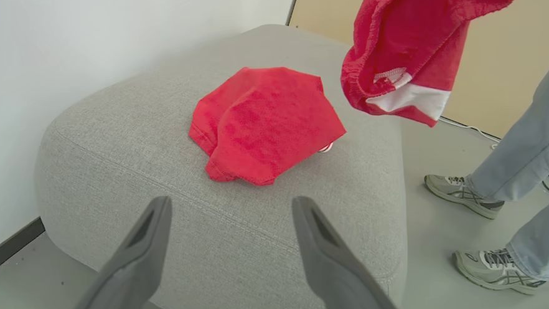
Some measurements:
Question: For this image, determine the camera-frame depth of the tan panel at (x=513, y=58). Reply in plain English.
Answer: Close to 158.6 cm.

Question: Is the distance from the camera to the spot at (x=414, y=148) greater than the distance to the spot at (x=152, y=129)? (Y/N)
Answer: Y

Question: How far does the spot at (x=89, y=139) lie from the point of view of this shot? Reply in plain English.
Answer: It's 37.8 cm away.

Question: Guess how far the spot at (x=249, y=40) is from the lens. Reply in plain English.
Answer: Maybe 83.2 cm.

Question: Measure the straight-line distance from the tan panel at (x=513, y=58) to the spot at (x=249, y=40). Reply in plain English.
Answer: Around 146.2 cm, point to point.

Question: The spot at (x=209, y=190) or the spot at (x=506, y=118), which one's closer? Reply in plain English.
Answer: The spot at (x=209, y=190) is closer to the camera.

